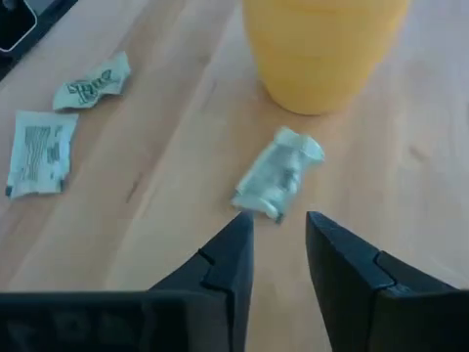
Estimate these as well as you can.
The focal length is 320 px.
How far away does the orange cup sit from the point where this was shot (metres)? Format: JSON
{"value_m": 0.146}
What gripper opening do I need for the crumpled sachet (metres)? Format: JSON
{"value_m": 0.029}
